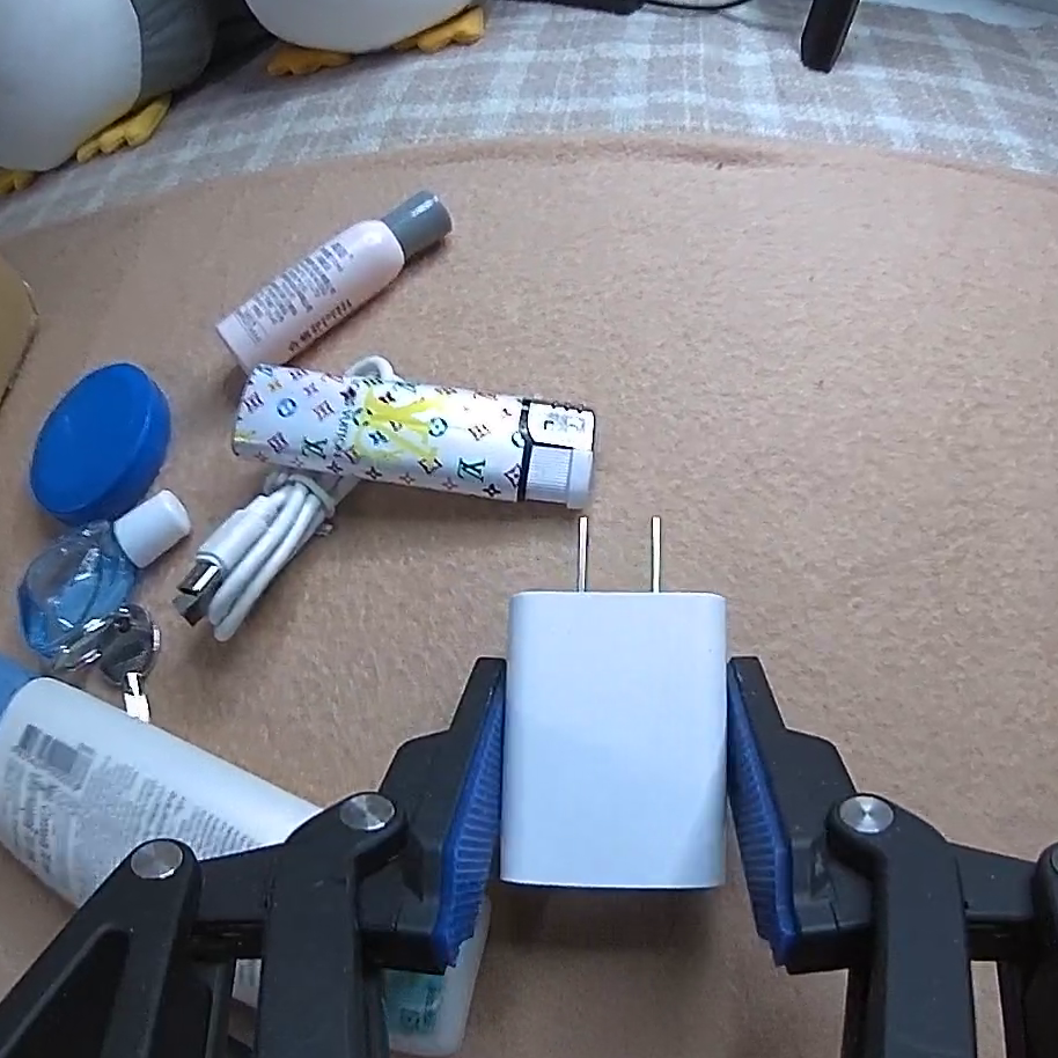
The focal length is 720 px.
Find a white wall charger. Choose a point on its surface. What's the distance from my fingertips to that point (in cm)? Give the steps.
Where the fingertips would meet: pixel (620, 691), depth ≈ 12.9 cm
White wall charger: pixel (614, 737), depth ≈ 10.3 cm
Ahead = object depth − fingertip depth = 10.3 − 12.9 = -2.6 cm
Right of the fingertips ≈ -0.1 cm
Down from the fingertips ≈ 0.0 cm
Total distance = √(ahead² + right² + down²) = √((-2.6)² + (-0.1)² + 0.0²) = 2.6 cm
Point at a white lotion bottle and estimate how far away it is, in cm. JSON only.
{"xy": [331, 283], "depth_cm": 17.2}
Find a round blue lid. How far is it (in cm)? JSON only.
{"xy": [100, 449], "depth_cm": 15.8}
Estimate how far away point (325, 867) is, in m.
0.066
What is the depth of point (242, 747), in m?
0.133
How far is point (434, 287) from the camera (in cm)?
18.8
